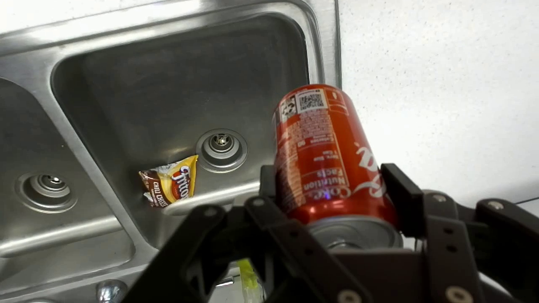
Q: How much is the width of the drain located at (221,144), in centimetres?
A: 10.6cm
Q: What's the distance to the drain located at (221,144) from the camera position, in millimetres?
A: 644mm
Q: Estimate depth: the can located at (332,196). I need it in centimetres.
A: 12.8cm
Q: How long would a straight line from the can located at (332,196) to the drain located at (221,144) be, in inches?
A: 21.0in
